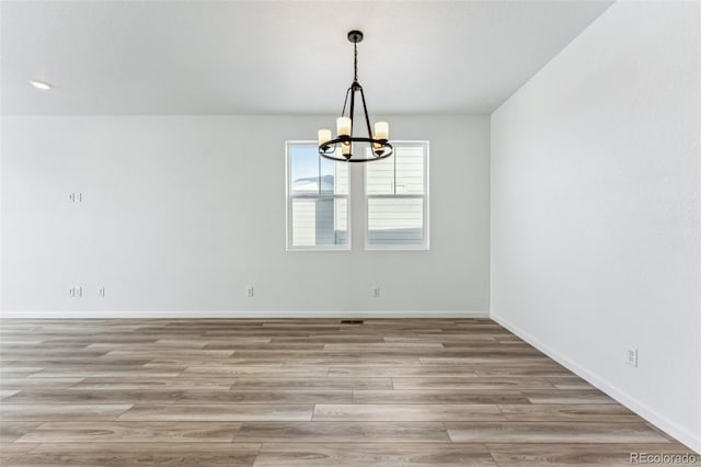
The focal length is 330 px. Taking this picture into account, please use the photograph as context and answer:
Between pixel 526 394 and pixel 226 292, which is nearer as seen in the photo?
pixel 526 394

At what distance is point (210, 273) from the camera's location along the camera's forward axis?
4.50 metres

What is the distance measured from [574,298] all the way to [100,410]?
3.55 metres

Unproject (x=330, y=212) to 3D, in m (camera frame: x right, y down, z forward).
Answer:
(-0.28, -0.30, 4.60)

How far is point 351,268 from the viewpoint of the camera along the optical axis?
4504mm

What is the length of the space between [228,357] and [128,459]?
1.37 metres

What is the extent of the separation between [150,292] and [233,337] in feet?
5.58

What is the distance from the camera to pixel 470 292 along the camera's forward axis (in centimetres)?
450

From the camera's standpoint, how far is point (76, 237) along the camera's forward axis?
14.8 ft

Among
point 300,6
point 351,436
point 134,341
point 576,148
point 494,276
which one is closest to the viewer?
point 351,436

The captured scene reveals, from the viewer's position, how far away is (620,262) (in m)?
2.21

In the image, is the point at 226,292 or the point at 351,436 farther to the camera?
the point at 226,292

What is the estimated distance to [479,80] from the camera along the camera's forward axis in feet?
11.3

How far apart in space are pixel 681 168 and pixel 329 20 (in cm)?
239

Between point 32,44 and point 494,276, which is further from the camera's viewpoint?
point 494,276

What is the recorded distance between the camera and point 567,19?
7.96 ft

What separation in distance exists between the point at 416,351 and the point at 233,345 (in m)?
1.84

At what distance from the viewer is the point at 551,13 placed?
236cm

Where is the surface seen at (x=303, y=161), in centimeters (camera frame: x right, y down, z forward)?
(-65, -100, 460)

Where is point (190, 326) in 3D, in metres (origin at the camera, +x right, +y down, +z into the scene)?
(-2.01, 1.16, 4.12)

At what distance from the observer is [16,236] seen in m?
4.49

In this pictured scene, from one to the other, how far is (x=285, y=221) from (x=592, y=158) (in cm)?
340

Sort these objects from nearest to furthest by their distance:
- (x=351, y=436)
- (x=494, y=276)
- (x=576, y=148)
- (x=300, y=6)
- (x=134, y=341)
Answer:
(x=351, y=436) → (x=300, y=6) → (x=576, y=148) → (x=134, y=341) → (x=494, y=276)
